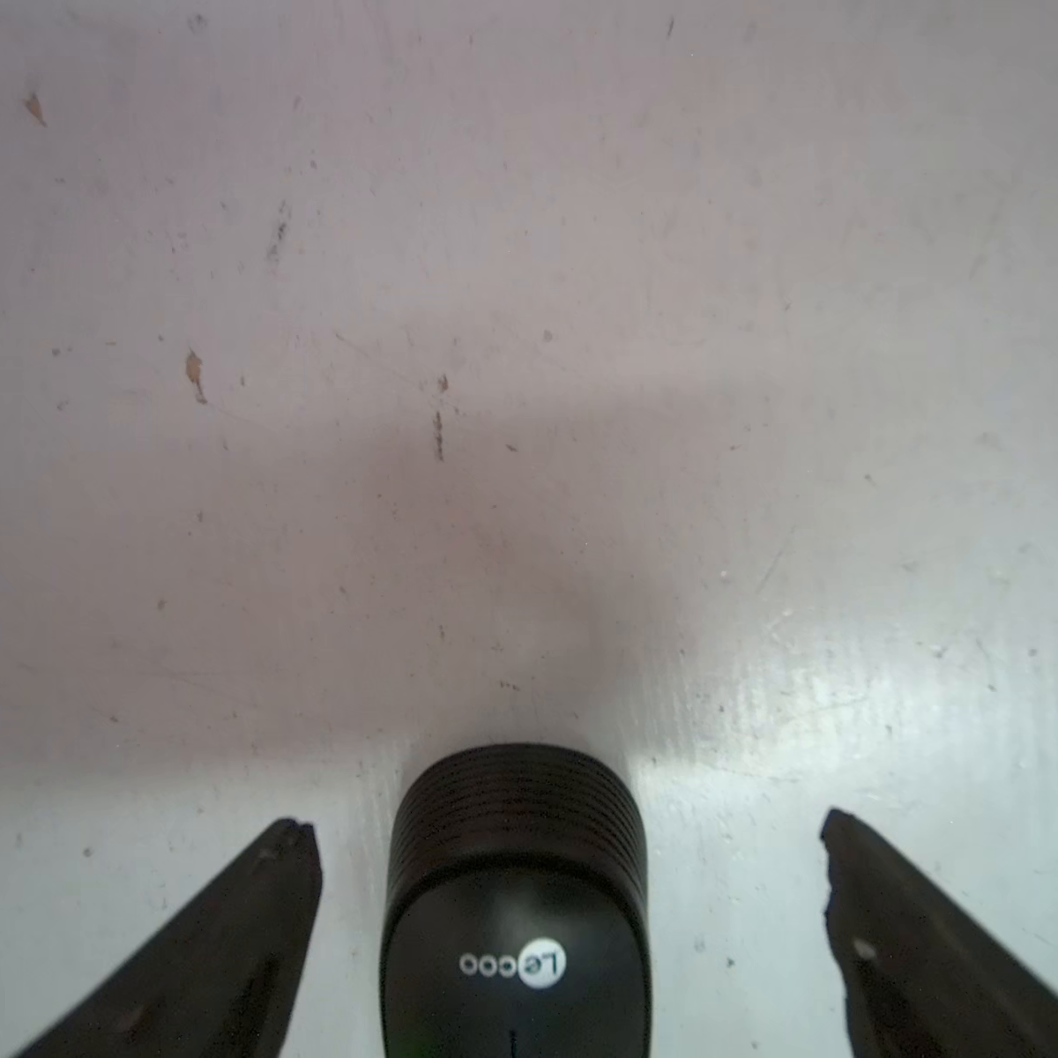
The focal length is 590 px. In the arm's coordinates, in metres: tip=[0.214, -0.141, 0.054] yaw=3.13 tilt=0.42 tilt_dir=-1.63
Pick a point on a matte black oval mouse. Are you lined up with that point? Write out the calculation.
Matte black oval mouse: pixel (516, 916)
Going straight down, the gripper lands at: (558, 751)
Error right in the picture ~ -0.009 m
Error up in the picture ~ -0.023 m
Picture right, in the arm's axes = (cos(yaw), sin(yaw)) = (cos(3.13), sin(3.13)) = (-1.000, 0.012)
Picture up, in the arm's axes = (-sin(yaw), cos(yaw)) = (-0.012, -1.000)
Move = error right * picture right + error up * picture up = -0.009 * (-1.000, 0.012) + (-0.023) * (-0.012, -1.000) = (0.009, 0.023) m
New position = tip + move = (0.214, -0.141) + (0.009, 0.023) = (0.223, -0.118) m
Distance to move = sqrt(0.009**2 + 0.023**2) = 0.025 m
Lined up (within 0.02 m)? 0.025 >= 0.02, so no
